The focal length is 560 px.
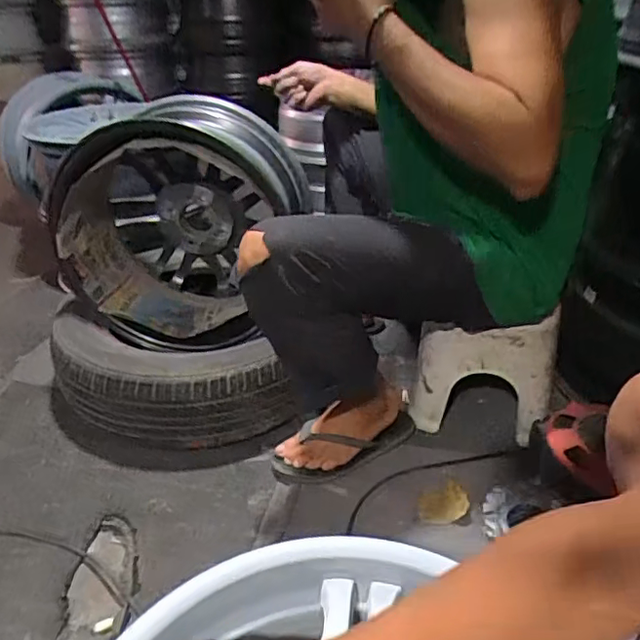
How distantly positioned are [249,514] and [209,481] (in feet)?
0.308

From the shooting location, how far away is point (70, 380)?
0.926 meters

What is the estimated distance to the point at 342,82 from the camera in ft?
3.185

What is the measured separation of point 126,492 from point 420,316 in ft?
1.750

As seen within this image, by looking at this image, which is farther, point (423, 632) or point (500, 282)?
point (500, 282)

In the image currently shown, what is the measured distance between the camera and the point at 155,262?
3.794ft

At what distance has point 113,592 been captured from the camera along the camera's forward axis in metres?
0.749

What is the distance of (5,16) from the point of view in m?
2.224

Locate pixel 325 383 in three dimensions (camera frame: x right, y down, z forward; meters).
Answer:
(0.008, 0.091, 0.804)

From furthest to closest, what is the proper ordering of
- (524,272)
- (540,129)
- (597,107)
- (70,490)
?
(70,490)
(524,272)
(597,107)
(540,129)

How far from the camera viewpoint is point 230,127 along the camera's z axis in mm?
964

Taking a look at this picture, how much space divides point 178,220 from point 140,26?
144.3cm

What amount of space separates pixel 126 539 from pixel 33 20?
2213mm

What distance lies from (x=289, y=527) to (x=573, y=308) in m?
0.578

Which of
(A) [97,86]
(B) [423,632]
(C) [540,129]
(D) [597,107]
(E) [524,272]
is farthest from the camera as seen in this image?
(A) [97,86]

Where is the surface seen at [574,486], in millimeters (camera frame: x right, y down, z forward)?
(368, 241, 814)

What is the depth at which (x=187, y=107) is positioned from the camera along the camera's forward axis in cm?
96.1

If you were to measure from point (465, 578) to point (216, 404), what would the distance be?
1.928ft

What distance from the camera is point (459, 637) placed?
1.190ft

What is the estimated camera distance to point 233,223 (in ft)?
3.362

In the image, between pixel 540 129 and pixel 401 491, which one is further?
pixel 401 491

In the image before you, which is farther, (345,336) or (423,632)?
(345,336)

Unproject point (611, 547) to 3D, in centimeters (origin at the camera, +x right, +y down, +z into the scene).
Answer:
(16.5, 12.9, 31.8)
